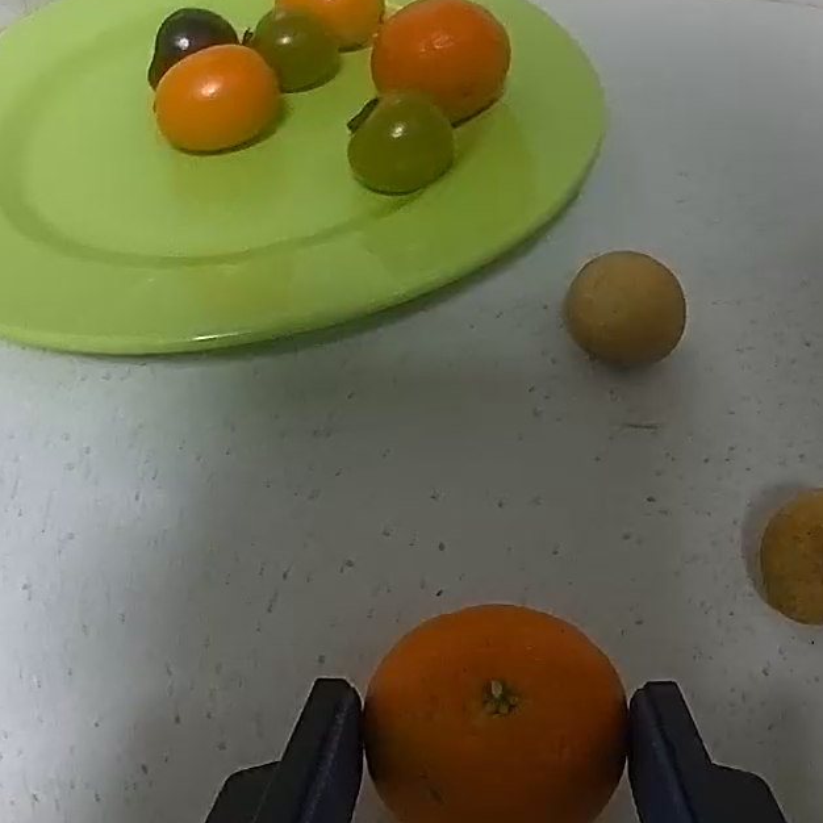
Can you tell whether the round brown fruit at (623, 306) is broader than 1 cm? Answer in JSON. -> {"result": true}
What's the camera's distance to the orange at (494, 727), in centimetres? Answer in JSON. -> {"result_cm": 10.4}
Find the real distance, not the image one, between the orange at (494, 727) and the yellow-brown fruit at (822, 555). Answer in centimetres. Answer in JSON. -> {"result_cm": 7.4}
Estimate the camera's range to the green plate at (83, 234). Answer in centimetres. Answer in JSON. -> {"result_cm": 18.5}
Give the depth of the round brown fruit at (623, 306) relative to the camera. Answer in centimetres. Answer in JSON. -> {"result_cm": 17.1}
